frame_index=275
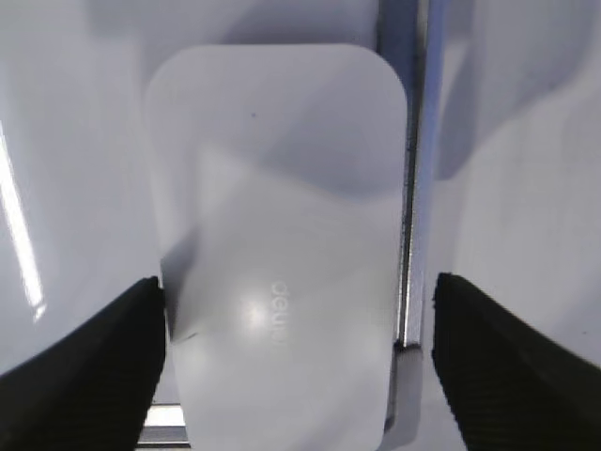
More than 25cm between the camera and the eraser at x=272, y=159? no
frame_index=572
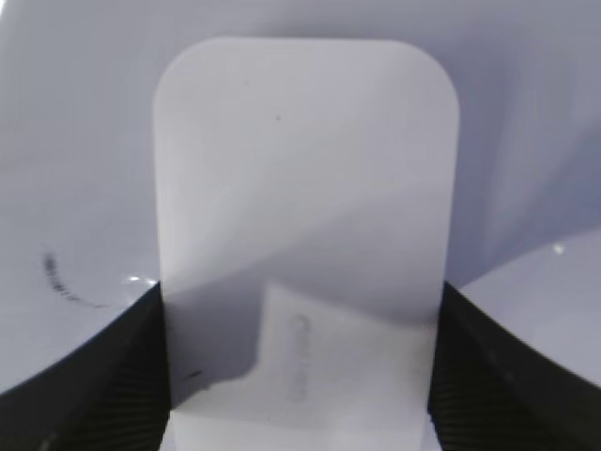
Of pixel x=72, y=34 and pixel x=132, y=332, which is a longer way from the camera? pixel x=72, y=34
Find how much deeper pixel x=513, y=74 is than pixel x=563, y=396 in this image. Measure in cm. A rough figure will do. 6
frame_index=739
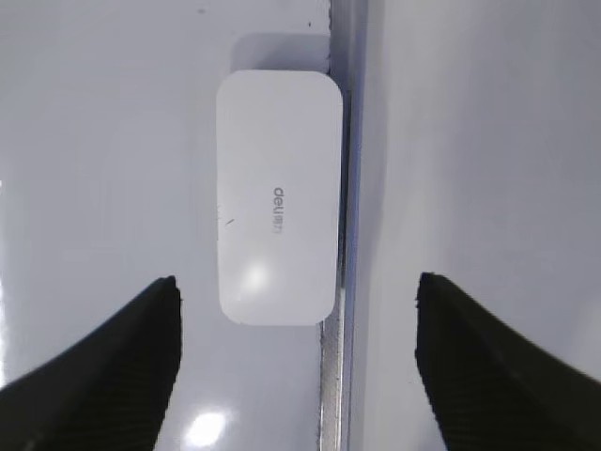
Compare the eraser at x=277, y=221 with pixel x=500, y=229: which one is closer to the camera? eraser at x=277, y=221
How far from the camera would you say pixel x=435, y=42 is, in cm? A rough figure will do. 26
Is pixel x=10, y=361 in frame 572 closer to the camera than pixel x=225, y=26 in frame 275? no
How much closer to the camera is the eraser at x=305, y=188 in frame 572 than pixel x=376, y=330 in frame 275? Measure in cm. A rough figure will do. 3
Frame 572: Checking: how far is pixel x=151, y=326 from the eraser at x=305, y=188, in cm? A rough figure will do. 4
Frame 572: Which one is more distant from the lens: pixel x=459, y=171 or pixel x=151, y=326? pixel x=459, y=171
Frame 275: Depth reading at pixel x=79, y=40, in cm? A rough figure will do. 13
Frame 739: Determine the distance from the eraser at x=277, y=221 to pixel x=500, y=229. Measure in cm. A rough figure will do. 14
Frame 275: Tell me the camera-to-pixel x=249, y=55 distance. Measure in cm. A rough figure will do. 11
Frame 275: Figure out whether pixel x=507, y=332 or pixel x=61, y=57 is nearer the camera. pixel x=507, y=332
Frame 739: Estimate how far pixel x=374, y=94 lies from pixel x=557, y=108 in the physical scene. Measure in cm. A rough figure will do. 11
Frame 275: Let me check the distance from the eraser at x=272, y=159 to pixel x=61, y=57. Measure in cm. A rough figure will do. 8
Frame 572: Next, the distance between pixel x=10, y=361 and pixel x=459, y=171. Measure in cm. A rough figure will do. 15
